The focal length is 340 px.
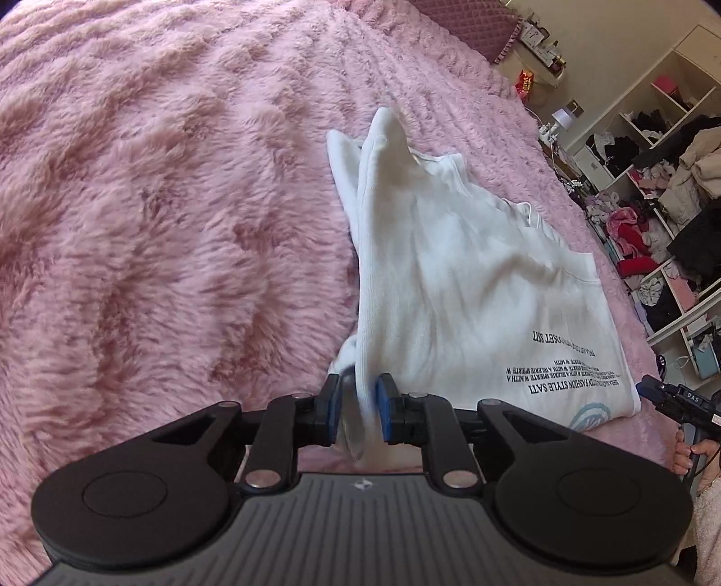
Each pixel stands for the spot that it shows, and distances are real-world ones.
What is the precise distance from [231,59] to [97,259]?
0.959 ft

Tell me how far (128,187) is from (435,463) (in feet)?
0.587

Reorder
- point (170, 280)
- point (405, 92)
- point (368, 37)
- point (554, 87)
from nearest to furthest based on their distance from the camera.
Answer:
point (170, 280)
point (405, 92)
point (368, 37)
point (554, 87)

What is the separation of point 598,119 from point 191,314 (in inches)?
119.73

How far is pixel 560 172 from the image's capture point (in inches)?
50.66

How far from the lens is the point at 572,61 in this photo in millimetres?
1552

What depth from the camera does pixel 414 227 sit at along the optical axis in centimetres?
23.7

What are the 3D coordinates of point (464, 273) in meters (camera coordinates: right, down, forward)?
(0.074, -0.019, 0.236)

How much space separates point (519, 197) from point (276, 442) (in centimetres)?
56.6

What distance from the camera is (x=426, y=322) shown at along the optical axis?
0.181m

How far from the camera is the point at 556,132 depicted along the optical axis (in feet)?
4.203

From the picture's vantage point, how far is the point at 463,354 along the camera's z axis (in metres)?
0.185

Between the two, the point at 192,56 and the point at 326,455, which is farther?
the point at 192,56

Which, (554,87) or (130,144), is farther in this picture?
(554,87)

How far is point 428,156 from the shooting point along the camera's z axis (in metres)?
0.367

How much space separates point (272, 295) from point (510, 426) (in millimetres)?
126

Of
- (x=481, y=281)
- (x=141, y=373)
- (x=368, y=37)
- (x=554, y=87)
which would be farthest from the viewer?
(x=554, y=87)

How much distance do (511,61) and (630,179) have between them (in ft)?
4.102

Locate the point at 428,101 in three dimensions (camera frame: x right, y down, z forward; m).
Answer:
(0.134, -0.403, 0.586)

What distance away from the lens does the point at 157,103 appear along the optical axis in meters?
0.173

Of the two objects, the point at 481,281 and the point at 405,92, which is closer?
the point at 481,281

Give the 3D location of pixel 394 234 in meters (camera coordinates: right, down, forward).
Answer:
(0.021, -0.042, 0.213)

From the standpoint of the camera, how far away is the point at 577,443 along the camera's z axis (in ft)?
0.203
